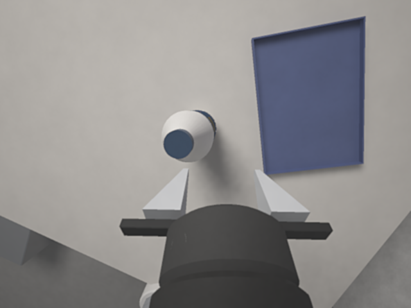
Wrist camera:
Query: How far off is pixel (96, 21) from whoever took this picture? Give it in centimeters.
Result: 35.4 cm
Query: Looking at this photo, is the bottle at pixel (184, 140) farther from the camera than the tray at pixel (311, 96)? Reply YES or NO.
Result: NO
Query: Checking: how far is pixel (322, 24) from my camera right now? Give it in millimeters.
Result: 314 mm
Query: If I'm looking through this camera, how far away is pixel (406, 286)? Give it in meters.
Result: 0.531 m
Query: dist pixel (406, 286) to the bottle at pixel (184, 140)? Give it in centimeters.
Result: 74.1 cm
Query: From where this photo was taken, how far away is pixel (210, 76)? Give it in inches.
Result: 14.1 in
